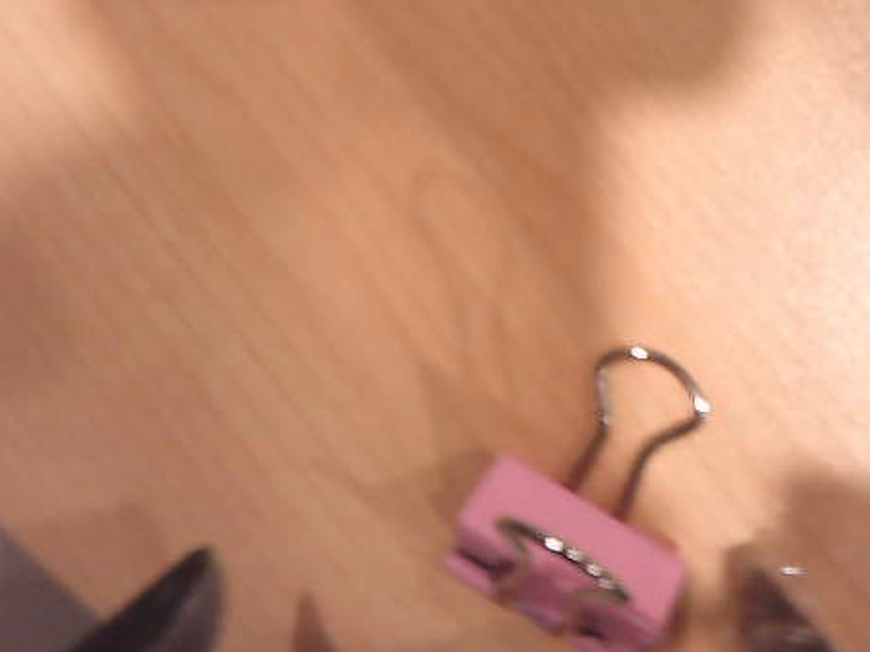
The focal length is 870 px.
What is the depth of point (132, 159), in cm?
11.5
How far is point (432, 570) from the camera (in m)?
0.112
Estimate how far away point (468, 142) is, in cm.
10.3
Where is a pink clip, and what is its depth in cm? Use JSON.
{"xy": [540, 548], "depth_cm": 10.2}
